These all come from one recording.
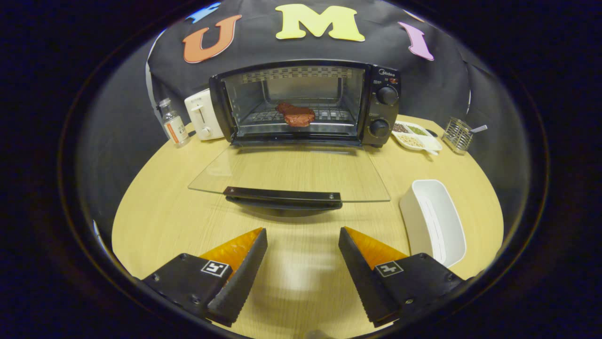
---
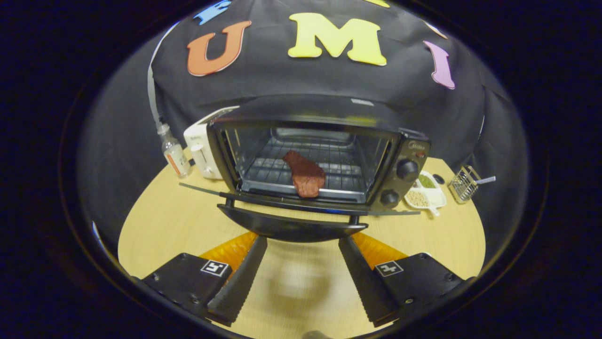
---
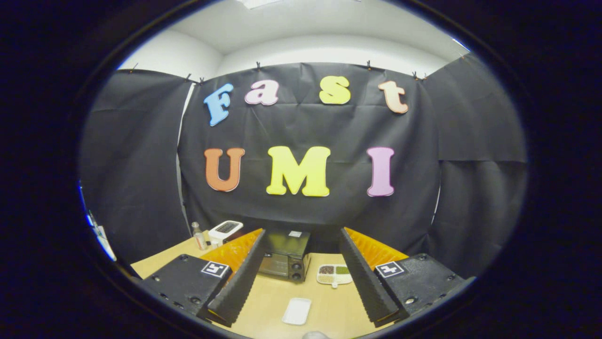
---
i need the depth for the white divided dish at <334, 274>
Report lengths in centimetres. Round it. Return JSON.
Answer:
{"value_cm": 51}
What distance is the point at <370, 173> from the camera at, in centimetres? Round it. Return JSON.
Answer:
{"value_cm": 75}
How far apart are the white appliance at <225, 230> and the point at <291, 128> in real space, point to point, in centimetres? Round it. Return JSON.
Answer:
{"value_cm": 74}
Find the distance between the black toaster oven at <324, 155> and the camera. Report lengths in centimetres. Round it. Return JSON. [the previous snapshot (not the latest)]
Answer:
{"value_cm": 38}
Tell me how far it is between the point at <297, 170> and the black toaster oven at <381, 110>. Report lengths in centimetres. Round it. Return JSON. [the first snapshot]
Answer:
{"value_cm": 20}
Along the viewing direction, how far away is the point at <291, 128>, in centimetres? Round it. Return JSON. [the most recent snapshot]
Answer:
{"value_cm": 83}
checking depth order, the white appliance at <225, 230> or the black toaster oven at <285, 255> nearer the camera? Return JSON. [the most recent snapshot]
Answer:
{"value": "black toaster oven"}
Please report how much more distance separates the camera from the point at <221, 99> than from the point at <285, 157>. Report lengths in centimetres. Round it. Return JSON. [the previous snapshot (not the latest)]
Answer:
{"value_cm": 14}
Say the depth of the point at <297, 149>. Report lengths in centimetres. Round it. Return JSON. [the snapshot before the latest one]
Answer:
{"value_cm": 40}
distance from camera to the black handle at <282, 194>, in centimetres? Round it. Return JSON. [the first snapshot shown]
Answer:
{"value_cm": 16}
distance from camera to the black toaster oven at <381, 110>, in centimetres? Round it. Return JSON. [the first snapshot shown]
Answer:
{"value_cm": 22}
